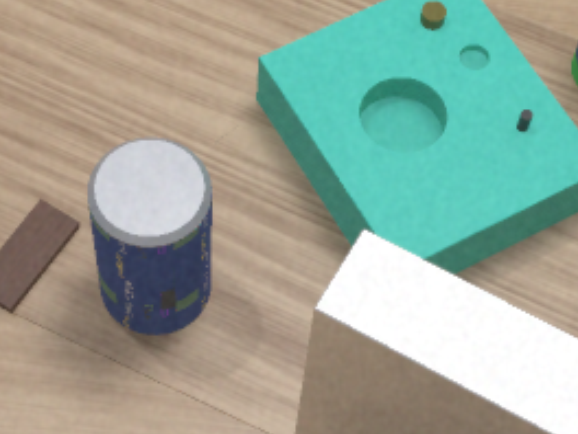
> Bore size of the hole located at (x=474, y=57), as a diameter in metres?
0.018 meters
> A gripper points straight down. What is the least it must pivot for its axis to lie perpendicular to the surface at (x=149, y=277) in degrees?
90 degrees
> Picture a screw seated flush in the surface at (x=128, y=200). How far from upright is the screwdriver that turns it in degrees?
0 degrees
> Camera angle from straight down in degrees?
28 degrees
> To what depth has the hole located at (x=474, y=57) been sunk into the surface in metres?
0.006 meters
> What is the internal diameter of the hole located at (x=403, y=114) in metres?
0.053 meters
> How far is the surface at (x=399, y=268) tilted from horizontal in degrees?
0 degrees
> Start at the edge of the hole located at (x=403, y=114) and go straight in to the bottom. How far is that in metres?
0.021 meters
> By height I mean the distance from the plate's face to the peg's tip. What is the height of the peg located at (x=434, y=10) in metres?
0.009 meters
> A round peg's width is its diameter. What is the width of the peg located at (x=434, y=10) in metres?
0.015 meters
